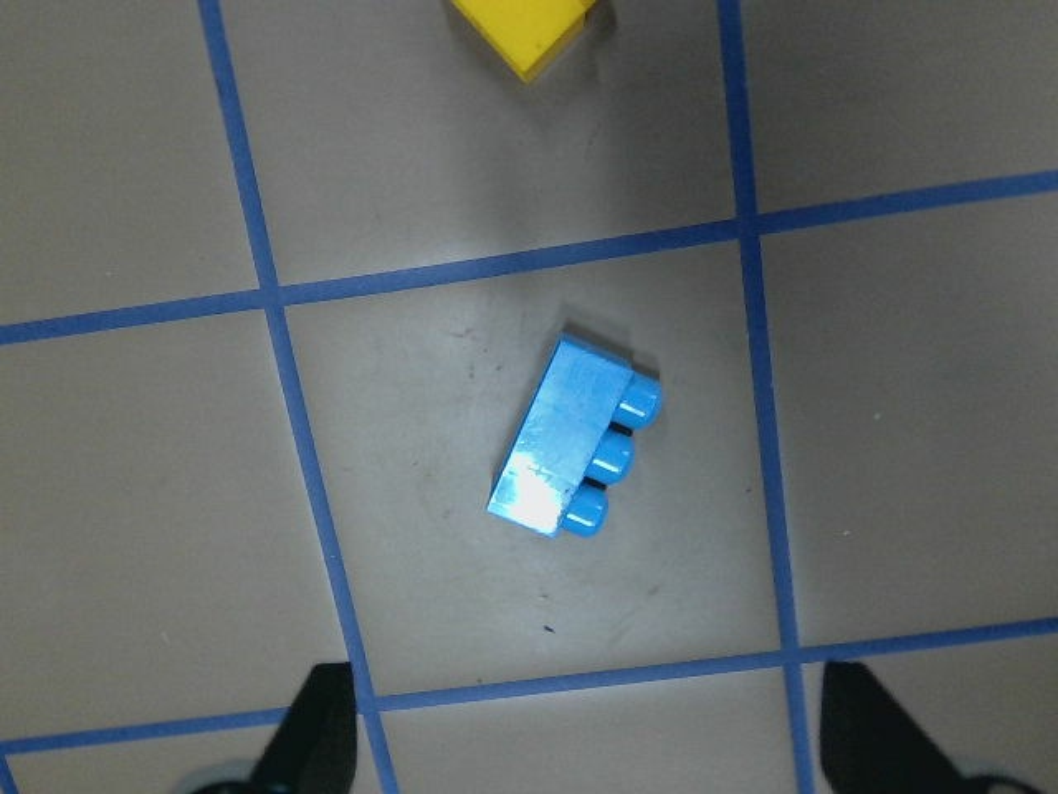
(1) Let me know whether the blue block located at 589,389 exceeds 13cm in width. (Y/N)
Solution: N
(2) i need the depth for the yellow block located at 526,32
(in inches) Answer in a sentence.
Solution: The distance from the camera to the yellow block located at 526,32 is 12.8in.
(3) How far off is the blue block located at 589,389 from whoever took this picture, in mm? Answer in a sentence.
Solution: Relative to the camera, the blue block located at 589,389 sits at a depth of 362mm.
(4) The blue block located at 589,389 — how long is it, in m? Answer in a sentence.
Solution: Measured end to end, the blue block located at 589,389 is approximately 0.094m.
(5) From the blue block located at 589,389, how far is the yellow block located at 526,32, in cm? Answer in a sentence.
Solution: The 3D distance between the blue block located at 589,389 and the yellow block located at 526,32 comes to 15.8cm.
